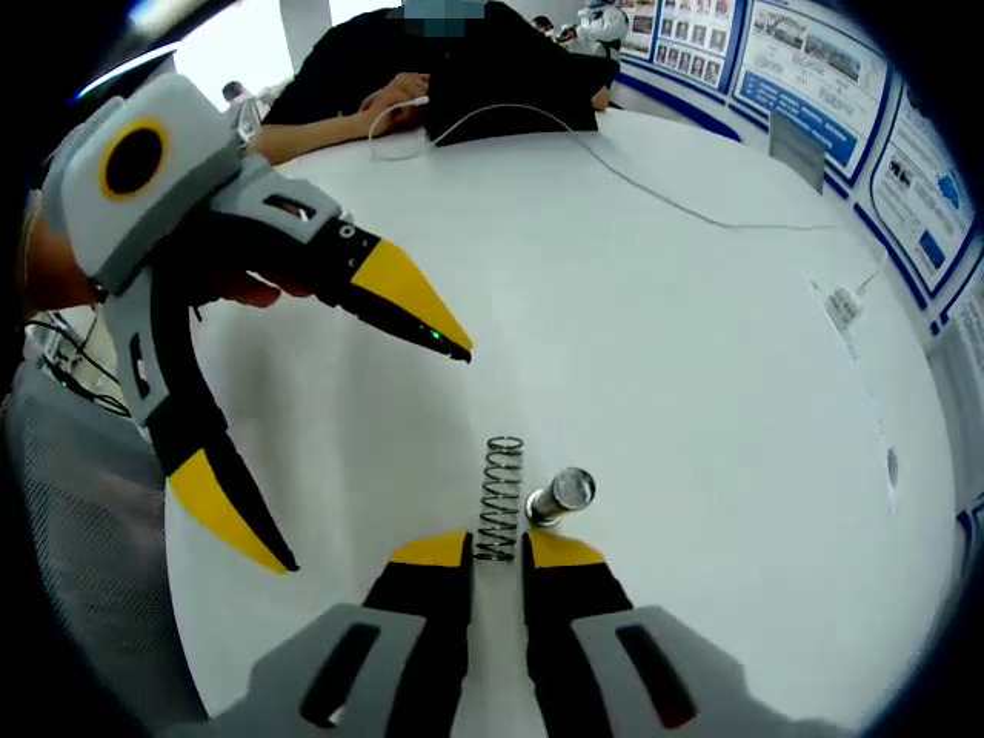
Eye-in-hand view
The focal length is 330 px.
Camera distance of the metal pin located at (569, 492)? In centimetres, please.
Looking through the camera, the metal pin located at (569, 492) is about 8 cm away.
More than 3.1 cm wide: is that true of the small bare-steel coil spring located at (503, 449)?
no
